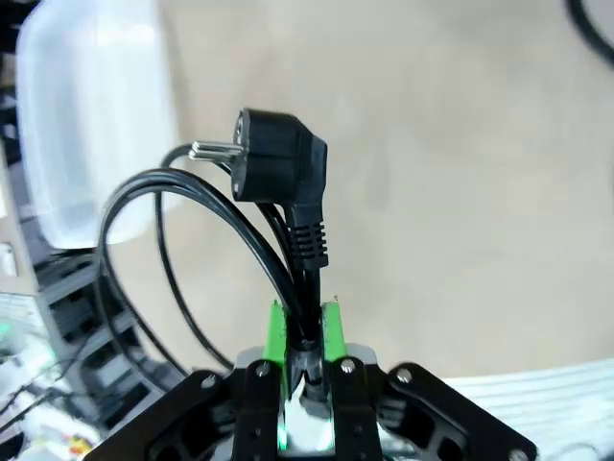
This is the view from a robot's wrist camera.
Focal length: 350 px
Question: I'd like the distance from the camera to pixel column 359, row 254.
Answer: 37.4 cm

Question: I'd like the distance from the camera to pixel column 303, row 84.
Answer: 34.0 cm

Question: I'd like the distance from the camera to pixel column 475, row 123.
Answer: 29.7 cm

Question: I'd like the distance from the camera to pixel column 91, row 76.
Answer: 41.2 cm

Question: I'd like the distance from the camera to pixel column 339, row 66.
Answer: 32.3 cm

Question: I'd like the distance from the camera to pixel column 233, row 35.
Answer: 34.5 cm

